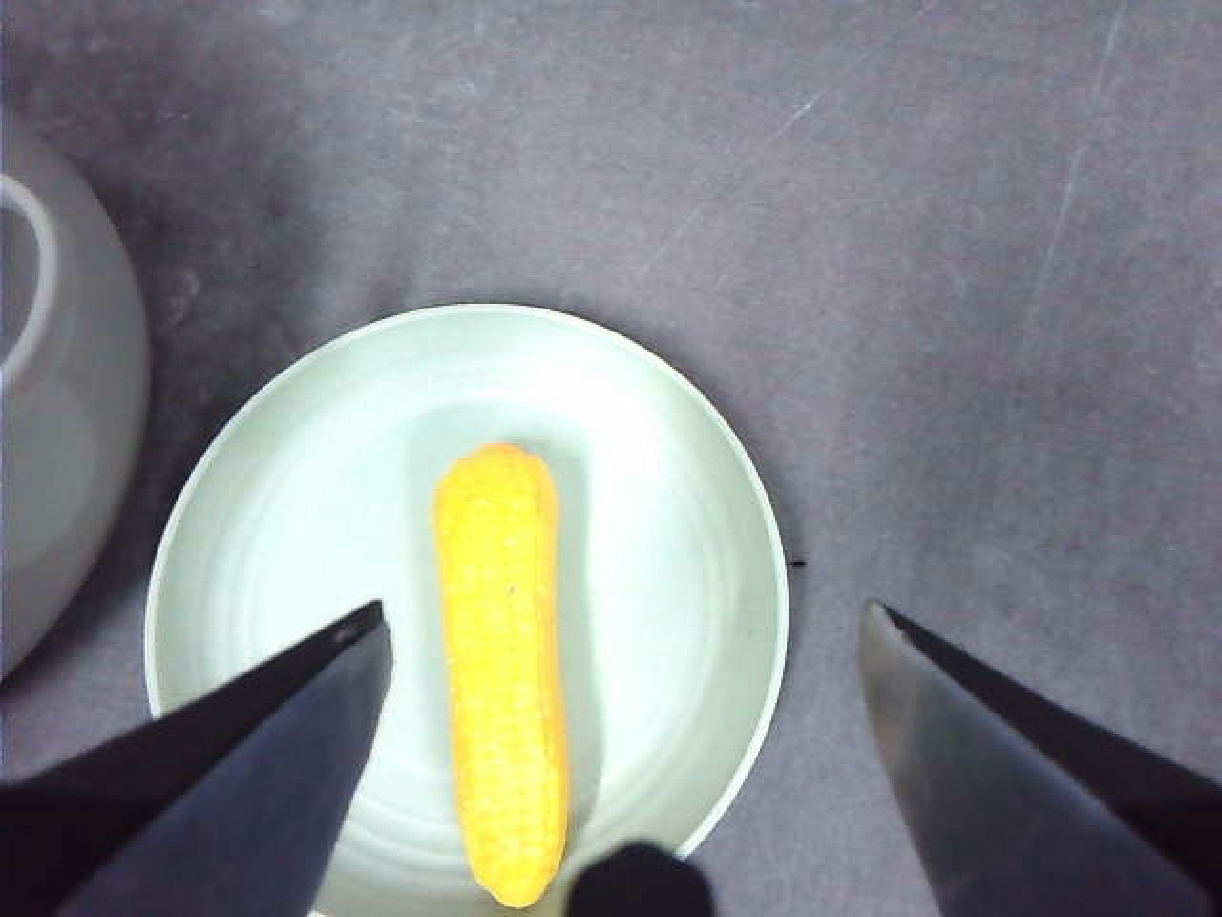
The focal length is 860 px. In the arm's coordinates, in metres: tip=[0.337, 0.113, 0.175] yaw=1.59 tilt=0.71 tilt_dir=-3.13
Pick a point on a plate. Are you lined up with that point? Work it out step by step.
Plate: at (251, 516)
Where the gripper would land if lowered vertically: (617, 696)
Error right in the image: about -0.126 m
Error up in the image: about 0.057 m
Image right, in the arm's axes = (cos(yaw), sin(yaw)) = (cos(1.59), sin(1.59)) = (-0.019, 1.000)
Image up, in the arm's axes = (-sin(yaw), cos(yaw)) = (-1.000, -0.019)
Move = error right * image right + error up * image up = -0.126 * (-0.019, 1.000) + 0.057 * (-1.000, -0.019) = (-0.055, -0.127) m
Goal = tip + move = (0.337, 0.113) + (-0.055, -0.127) = (0.282, -0.014) m
Distance to move = sqrt((-0.055)^2 + (-0.127)^2) = 0.138 m
Lined up (within 0.02 m)? 0.138 >= 0.02, so no
